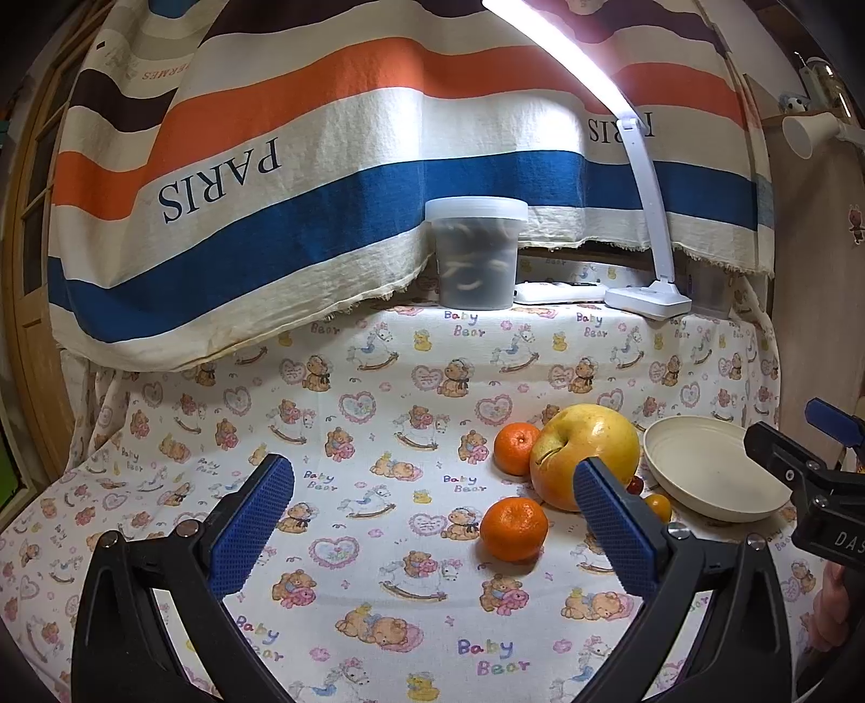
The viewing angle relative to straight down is 75°.
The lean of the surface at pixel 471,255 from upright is 8°.
